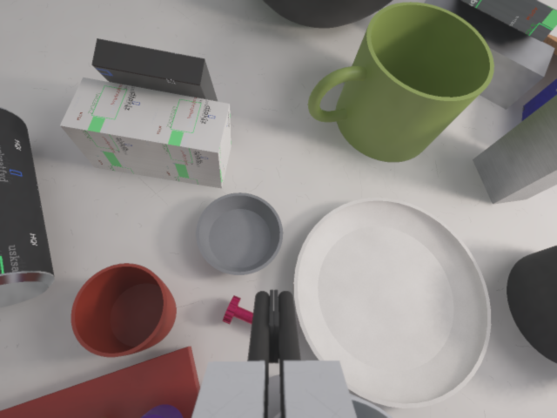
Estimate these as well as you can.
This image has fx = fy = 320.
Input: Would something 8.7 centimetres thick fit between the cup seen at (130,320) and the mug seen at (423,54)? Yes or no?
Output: Yes.
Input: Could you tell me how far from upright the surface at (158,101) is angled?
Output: 90°.
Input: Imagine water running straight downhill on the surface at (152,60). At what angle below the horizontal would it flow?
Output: 20°.
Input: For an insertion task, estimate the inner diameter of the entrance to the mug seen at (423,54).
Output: 9.3 centimetres.
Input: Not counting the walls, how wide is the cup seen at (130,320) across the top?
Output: 4.7 centimetres.
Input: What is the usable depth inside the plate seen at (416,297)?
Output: 1.3 centimetres.
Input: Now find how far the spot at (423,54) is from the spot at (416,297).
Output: 21.7 centimetres.
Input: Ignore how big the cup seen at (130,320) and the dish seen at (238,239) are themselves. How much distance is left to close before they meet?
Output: 3.0 centimetres.
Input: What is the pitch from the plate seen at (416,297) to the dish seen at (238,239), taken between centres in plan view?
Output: 12.2 centimetres.
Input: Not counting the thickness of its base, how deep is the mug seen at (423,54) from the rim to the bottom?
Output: 8.1 centimetres.
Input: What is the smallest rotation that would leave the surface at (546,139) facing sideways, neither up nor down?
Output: 0°.
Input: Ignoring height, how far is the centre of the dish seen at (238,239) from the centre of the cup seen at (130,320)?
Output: 8.7 centimetres.
